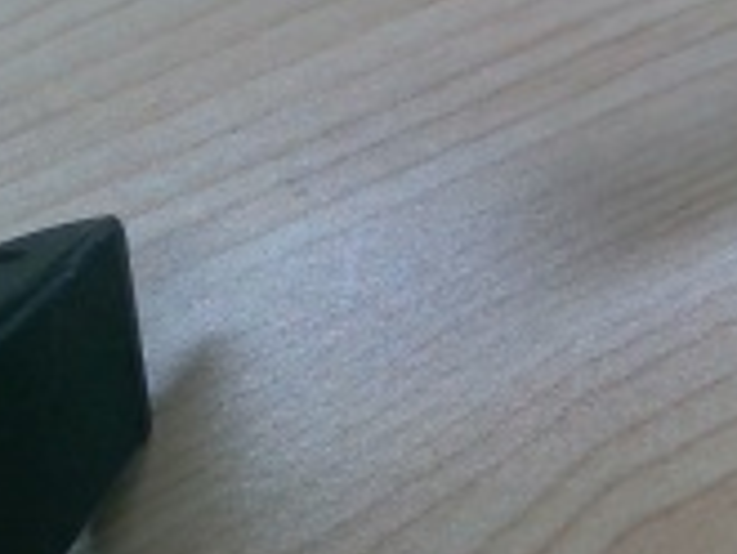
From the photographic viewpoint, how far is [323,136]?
112mm

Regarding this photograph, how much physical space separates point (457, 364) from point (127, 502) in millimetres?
34

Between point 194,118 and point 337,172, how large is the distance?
0.060ft

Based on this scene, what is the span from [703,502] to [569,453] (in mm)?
14

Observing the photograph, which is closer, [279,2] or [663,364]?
[663,364]

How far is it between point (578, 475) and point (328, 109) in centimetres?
5.0

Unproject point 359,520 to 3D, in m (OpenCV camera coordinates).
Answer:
(0.000, 0.023, 0.095)

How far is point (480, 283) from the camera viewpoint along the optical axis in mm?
102

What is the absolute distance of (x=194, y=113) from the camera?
0.377 ft

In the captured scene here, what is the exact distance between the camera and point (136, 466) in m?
0.100

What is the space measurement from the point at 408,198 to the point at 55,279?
41 millimetres

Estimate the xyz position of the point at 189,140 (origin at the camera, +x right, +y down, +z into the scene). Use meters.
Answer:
(-0.020, -0.016, 0.114)

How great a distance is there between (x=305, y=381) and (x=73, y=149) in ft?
0.129

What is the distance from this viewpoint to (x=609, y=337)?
0.098m

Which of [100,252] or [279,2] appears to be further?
[279,2]

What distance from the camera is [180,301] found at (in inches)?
4.18

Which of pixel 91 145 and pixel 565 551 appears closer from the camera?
pixel 565 551

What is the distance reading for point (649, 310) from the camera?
0.099m

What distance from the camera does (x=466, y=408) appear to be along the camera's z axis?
0.320 ft

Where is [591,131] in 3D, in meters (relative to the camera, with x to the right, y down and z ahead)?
(0.026, -0.016, 0.107)

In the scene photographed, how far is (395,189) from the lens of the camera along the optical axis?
0.108m
